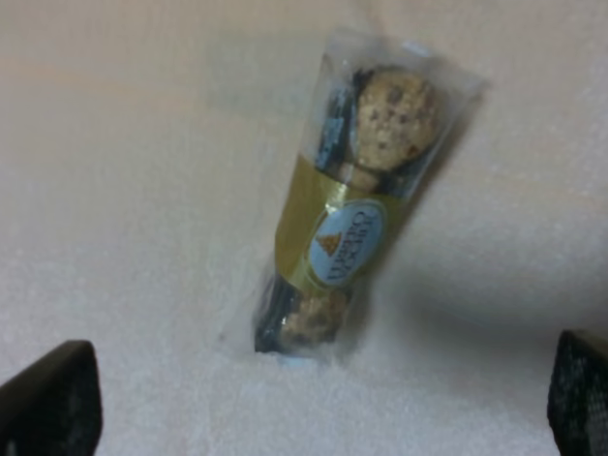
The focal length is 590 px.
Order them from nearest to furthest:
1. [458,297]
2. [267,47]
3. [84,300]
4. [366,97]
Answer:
[366,97] < [267,47] < [458,297] < [84,300]

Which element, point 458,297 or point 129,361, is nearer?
point 458,297

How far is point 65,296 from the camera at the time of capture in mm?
272

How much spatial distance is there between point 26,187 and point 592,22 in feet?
0.756

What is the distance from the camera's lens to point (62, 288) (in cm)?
27.0

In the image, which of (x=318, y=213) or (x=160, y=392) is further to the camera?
(x=160, y=392)

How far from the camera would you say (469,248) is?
238mm

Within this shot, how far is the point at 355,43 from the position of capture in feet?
0.716

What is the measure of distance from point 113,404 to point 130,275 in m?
0.071

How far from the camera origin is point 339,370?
266mm

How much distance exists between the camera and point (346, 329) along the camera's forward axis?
0.849 feet

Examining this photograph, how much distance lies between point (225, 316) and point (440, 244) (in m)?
0.100

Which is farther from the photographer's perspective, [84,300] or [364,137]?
[84,300]

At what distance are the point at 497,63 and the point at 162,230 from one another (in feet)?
0.490

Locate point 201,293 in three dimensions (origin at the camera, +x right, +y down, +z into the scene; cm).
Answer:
(-4.5, 2.9, 26.2)

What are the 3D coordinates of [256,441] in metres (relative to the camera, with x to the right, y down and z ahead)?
(-0.023, 0.103, 0.286)

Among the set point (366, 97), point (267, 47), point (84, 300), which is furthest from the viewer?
point (84, 300)

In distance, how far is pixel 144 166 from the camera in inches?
9.65

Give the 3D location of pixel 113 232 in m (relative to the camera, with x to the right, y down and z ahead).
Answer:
(-0.083, 0.002, 0.258)

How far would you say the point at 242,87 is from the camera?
0.229 metres

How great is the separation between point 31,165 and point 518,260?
205 millimetres

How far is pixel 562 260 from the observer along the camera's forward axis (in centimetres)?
23.4

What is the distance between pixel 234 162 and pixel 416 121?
0.256 feet
